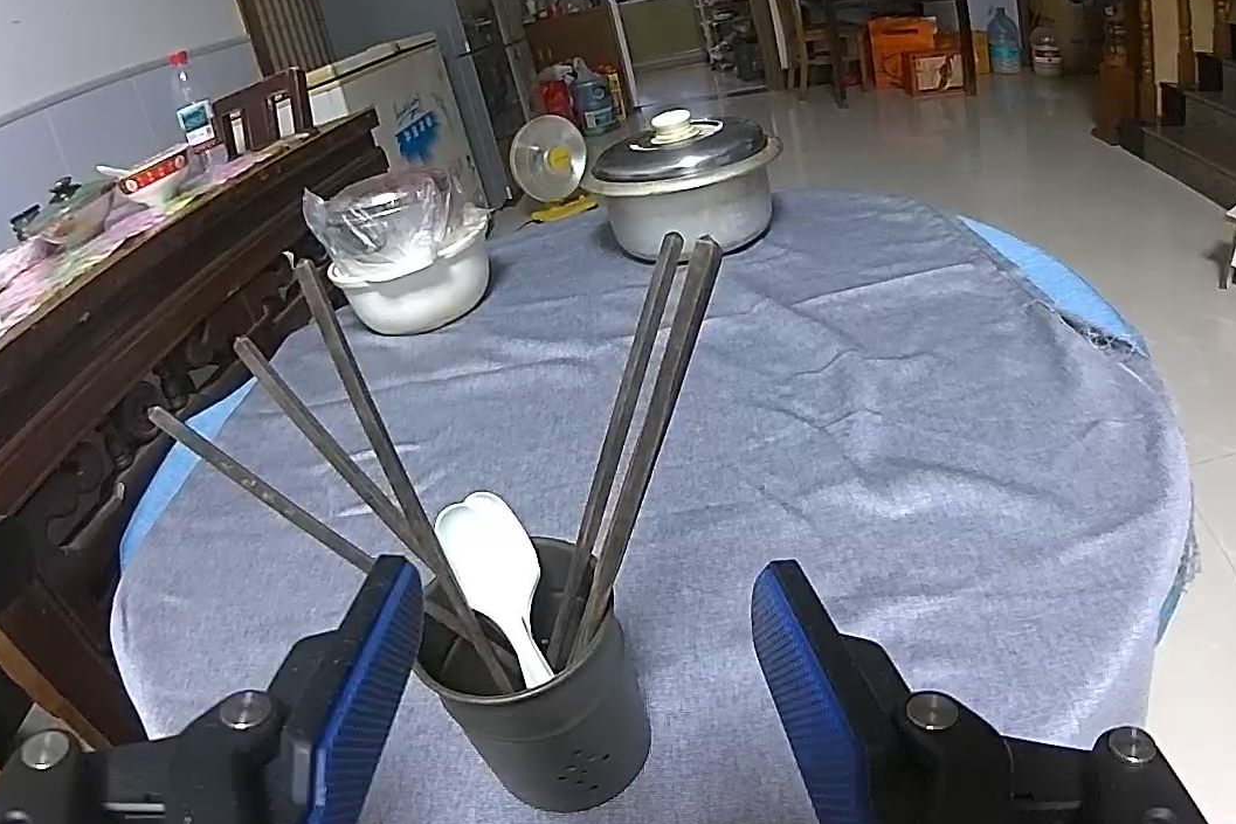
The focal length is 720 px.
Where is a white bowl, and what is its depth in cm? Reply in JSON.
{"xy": [409, 286], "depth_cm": 70.4}
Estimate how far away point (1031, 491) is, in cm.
35.3
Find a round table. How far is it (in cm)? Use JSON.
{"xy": [919, 444], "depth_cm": 41.7}
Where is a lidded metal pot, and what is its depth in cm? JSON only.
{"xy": [691, 201], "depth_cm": 68.7}
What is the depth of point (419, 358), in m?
0.692
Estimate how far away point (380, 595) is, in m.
0.108
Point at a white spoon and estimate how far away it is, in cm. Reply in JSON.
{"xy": [492, 561], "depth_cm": 27.0}
